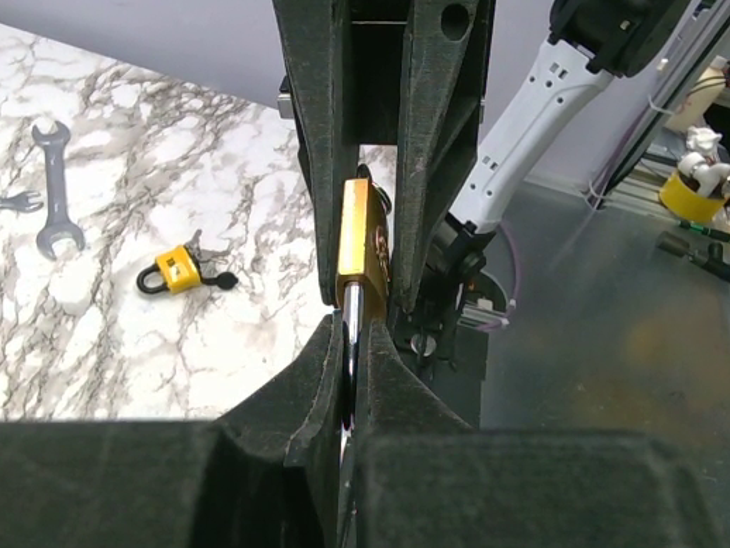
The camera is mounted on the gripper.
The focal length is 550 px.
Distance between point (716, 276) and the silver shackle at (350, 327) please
885 mm
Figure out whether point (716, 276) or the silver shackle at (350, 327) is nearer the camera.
the silver shackle at (350, 327)
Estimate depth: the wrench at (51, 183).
680 mm
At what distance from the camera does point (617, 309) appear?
753 mm
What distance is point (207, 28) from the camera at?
812 mm
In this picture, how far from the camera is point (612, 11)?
448 mm
